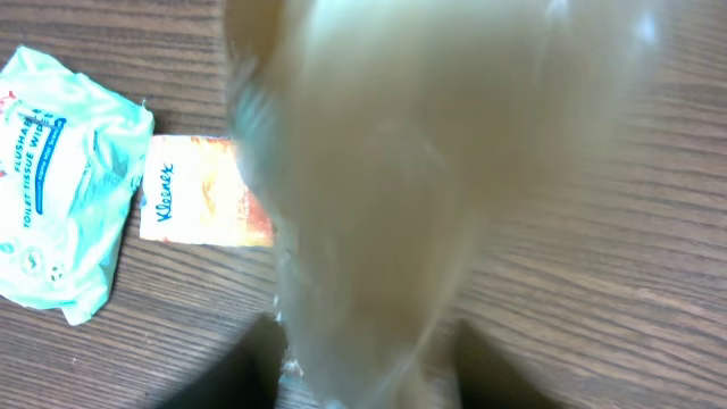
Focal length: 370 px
1. Is the pale green Zappy wipes pack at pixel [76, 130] less than 15 inches from where the fingers end? Return a boolean.
true
2. how far sideways is the small orange packet from the tool tip
Use inches. Round it.
3 inches to the left
3. From the fingertips, how far forward (along the gripper axis) is the small orange packet, in inches? Round it.
3 inches
